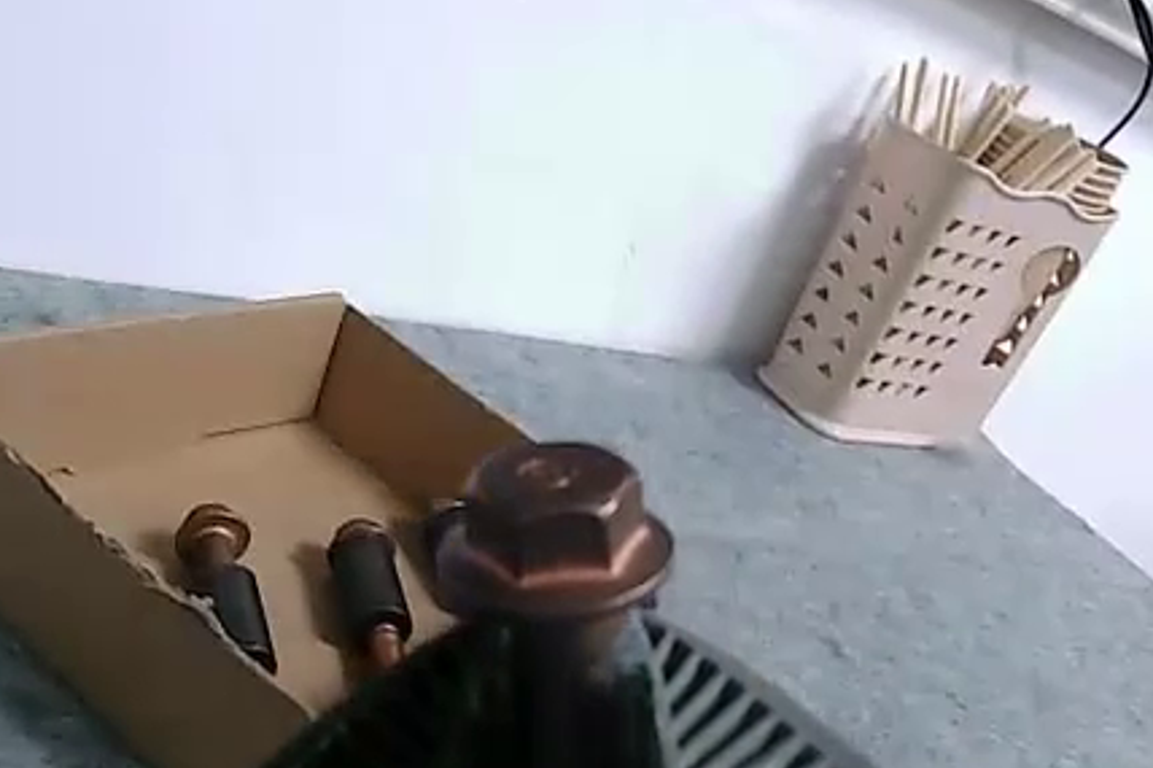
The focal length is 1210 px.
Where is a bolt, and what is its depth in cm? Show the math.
Position in the image: (553, 540)
Opposite edges: (550, 443), (550, 621)
Span in the image = 621 - 443 = 178 px
Physical span ≈ 1.6 cm
Distance = focal length * physical span / span in the image = 1210 * 1.6 / 178 = 10.9 cm
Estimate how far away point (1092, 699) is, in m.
0.509
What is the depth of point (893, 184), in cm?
60.7
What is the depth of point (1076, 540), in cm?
66.4
